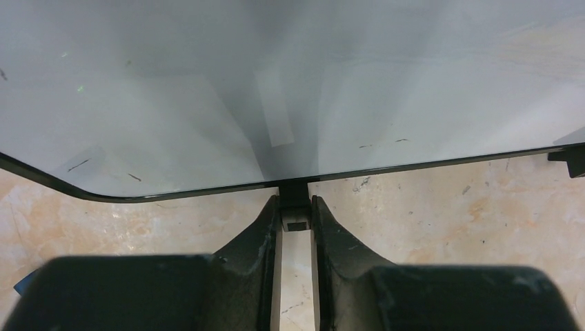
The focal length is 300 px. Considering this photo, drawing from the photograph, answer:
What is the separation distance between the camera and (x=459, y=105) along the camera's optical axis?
0.087 m

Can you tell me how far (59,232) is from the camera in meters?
0.144

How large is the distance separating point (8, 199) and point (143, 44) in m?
0.144

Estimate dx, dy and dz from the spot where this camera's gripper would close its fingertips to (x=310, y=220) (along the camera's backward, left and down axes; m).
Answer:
(0.017, -0.006, 0.005)

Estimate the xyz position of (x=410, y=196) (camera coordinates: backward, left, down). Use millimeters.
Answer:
(-164, -62, 17)

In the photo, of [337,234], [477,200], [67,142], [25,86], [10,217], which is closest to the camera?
[25,86]

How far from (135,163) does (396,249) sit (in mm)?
141

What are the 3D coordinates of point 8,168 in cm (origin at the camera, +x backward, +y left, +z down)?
(-8.4, 8.2, 0.1)

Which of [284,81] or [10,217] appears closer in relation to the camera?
[284,81]

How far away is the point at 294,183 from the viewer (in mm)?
130

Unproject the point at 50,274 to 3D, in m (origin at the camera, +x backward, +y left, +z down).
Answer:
(-0.033, 0.028, 0.012)

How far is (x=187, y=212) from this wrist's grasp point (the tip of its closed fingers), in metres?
0.055

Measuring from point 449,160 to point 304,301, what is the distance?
0.108m

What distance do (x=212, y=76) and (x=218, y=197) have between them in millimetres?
99

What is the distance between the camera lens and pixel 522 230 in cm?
17.8

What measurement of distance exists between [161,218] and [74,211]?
4.1 cm

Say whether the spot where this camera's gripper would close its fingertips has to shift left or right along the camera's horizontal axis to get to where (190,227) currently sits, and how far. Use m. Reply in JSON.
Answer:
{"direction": "left", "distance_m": 0.055}

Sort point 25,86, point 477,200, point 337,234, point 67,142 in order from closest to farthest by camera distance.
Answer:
point 25,86
point 67,142
point 337,234
point 477,200

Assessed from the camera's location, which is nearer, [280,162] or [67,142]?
[67,142]

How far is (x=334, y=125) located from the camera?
88 mm

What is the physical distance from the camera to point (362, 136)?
9.8 cm

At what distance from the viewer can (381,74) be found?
0.068 metres

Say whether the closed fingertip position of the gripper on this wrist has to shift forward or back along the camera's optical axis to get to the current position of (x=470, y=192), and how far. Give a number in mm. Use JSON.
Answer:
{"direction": "forward", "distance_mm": 19}

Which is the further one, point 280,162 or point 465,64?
point 280,162

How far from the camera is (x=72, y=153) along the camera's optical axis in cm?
8.2

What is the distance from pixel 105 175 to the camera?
9.8 cm

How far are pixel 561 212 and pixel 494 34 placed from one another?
0.584ft
